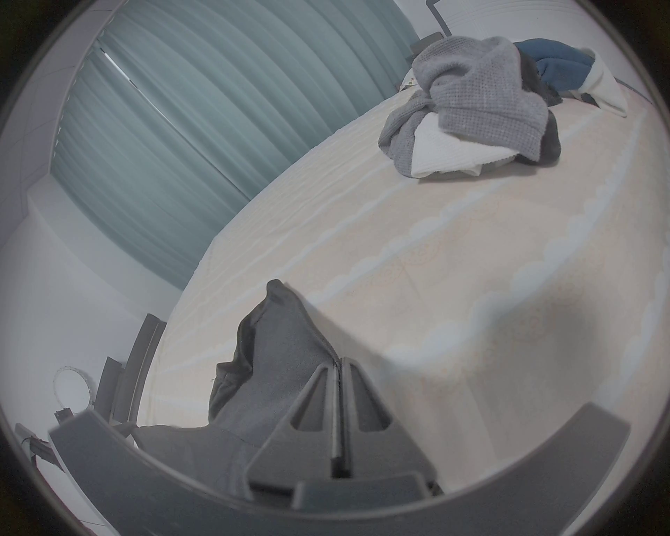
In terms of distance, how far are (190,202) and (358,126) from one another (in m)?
1.533

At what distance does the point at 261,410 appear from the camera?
111 millimetres

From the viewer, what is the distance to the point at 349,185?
0.268 m

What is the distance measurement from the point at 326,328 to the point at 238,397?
0.109 metres

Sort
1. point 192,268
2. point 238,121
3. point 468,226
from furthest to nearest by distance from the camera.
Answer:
point 192,268 → point 238,121 → point 468,226

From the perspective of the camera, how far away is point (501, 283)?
7.8 centimetres

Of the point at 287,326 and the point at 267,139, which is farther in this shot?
the point at 267,139

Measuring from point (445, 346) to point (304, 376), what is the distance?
0.092 m

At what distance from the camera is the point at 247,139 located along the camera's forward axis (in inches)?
40.47

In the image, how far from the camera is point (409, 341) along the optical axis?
9.5 cm

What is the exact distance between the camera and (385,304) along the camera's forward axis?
4.64 inches

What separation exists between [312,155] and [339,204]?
2.084 ft

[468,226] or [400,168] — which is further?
[400,168]

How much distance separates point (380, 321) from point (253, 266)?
270 millimetres

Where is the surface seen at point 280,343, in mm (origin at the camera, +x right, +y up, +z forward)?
(-47, -65, 146)

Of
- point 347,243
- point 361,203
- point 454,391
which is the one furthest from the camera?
point 361,203

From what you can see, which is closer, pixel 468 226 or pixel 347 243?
pixel 468 226

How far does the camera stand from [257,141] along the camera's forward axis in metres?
1.048

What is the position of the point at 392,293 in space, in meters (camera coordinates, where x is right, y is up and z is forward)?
(0.039, -0.017, 0.119)

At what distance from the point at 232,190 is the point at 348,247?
4.919ft

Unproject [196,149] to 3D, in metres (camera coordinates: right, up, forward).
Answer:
(-1.052, 0.901, 1.005)

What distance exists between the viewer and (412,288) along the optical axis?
11.2 centimetres

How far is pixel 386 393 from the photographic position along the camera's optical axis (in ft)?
0.277
